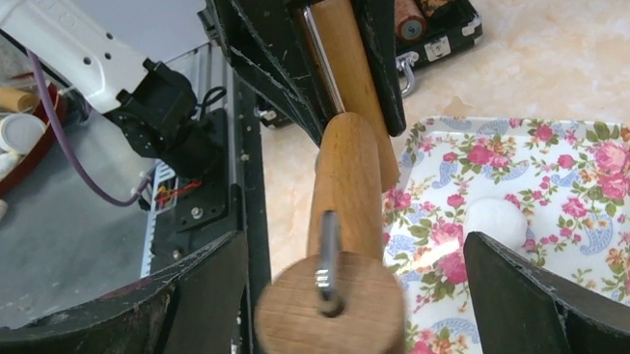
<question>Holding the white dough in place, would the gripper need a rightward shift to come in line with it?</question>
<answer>yes</answer>
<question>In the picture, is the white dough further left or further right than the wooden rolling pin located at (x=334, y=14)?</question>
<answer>right</answer>
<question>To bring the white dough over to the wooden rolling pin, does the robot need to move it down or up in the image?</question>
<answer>up</answer>
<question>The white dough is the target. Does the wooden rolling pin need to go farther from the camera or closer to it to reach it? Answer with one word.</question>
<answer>farther</answer>
